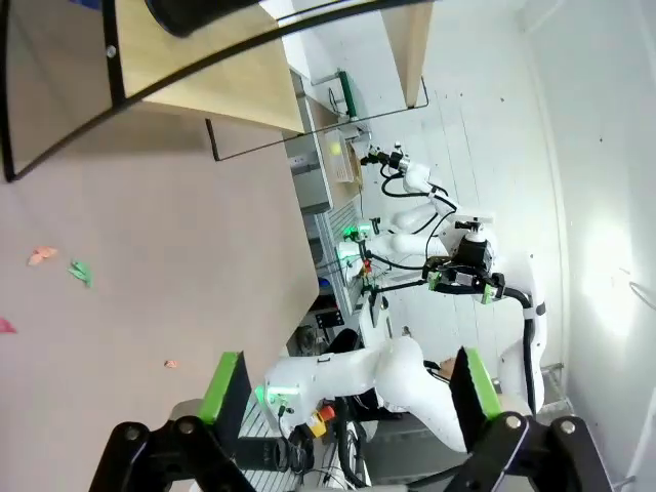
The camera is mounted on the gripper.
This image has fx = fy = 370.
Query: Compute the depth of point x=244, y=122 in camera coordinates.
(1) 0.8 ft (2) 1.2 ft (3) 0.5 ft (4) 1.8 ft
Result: (2) 1.2 ft
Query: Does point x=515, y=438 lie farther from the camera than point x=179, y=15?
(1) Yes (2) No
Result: (2) No
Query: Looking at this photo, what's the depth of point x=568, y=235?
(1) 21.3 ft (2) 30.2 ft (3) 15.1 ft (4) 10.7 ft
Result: (4) 10.7 ft
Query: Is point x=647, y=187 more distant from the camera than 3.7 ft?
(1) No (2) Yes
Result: (2) Yes
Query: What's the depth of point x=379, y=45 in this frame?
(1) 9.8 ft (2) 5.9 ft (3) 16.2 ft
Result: (1) 9.8 ft
